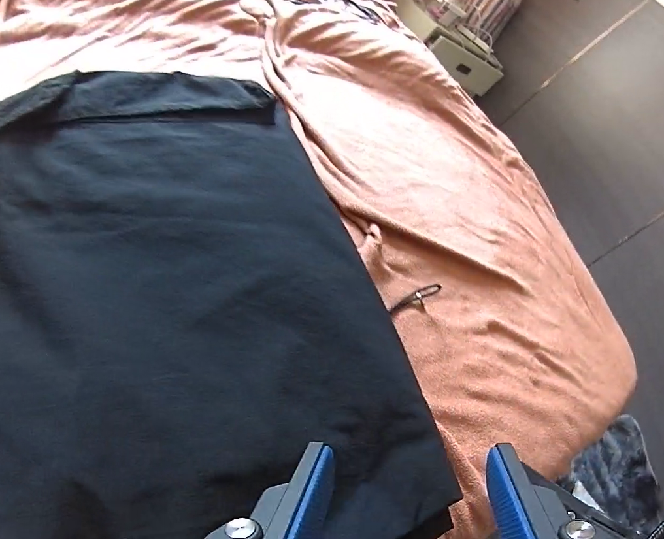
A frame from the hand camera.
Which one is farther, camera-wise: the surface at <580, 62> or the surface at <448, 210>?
The surface at <580, 62>.

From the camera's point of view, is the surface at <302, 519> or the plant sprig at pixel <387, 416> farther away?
Can't see any plant sprig.

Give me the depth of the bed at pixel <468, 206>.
Approximately 42.6 centimetres.

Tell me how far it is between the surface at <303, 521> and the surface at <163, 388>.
Approximately 9.4 centimetres.

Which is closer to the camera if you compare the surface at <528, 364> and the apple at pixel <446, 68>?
Not in this picture.

